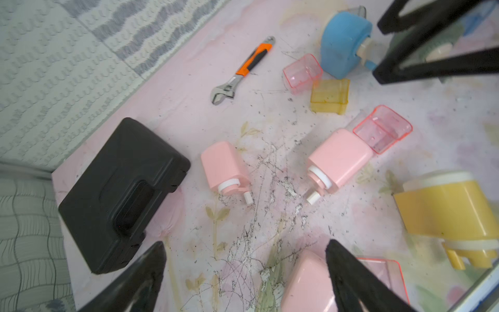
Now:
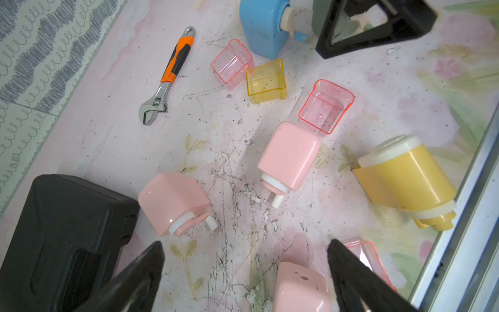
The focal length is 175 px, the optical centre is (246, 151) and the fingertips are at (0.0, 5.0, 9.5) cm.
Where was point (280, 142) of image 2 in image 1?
[335, 143]
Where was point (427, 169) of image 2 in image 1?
[477, 203]
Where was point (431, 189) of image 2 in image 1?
[478, 220]
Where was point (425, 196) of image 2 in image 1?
[469, 226]
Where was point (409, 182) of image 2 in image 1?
[455, 210]
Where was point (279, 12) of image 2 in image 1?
[360, 40]
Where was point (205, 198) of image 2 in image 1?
[248, 176]
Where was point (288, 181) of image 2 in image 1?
[334, 177]
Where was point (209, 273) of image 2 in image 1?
[233, 241]
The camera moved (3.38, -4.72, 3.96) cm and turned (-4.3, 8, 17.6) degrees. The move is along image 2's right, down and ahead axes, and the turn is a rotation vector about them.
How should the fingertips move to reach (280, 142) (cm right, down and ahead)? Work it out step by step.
In image 1: (335, 143)
Lens distortion: small
Without the rotation = (335, 143) rotated by (4.3, -8, -17.6) degrees = (299, 109)
Parallax in y = 109 - 142 = -33 px
Pixels from centre = 109 - 151 = -42 px
Depth = (focal length · move down - pixels from centre · move ahead) / parallax = (175 · (-4.72) - (-42) · 3.96) / (-33) = (-826 - (-166.32)) / (-33) = -659.68 / (-33) = 20.0 cm
Right of the camera = (x - centre x) · depth / focal length = (280 - 246) · 20.0 / 175 = 3.9 cm
Down from the camera = (y - centre y) · depth / focal length = (142 - 151) · 20.0 / 175 = -1.0 cm
Offset = (right, down, depth) - fingertips = (3.9, -1.0, 20.0) - (0.0, 5.0, 9.5) = (3.9, -6.0, 10.5) cm
Would the fingertips close on that exact spot? no
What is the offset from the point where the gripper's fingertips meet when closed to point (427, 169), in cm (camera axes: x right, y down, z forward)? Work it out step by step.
In image 1: (477, 203)
Lens distortion: small
Without the rotation = (477, 203) rotated by (4.3, -8, -17.6) degrees = (422, 125)
Parallax in y = 125 - 169 = -44 px
Pixels from centre = 125 - 151 = -26 px
Depth = (focal length · move down - pixels from centre · move ahead) / parallax = (175 · (-4.72) - (-26) · 3.96) / (-44) = (-826 - (-102.96)) / (-44) = -723.04 / (-44) = 16.4 cm
Right of the camera = (x - centre x) · depth / focal length = (427 - 246) · 16.4 / 175 = 17.0 cm
Down from the camera = (y - centre y) · depth / focal length = (169 - 151) · 16.4 / 175 = 1.7 cm
Offset = (right, down, depth) - fingertips = (17.0, 1.7, 16.4) - (0.0, 5.0, 9.5) = (17.0, -3.3, 6.9) cm
Would the fingertips close on that exact spot? no
